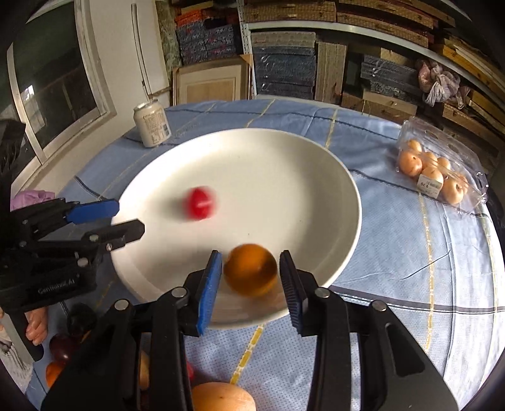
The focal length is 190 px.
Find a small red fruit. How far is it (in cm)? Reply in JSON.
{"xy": [200, 203], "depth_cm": 18.2}
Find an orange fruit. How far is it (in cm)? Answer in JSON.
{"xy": [250, 269], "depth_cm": 11.6}
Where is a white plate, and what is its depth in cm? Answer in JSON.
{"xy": [268, 174], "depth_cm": 23.8}
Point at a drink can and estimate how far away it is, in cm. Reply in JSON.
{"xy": [152, 123], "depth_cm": 31.6}
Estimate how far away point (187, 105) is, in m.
0.514
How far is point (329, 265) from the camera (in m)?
0.125
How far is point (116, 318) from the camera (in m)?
0.052
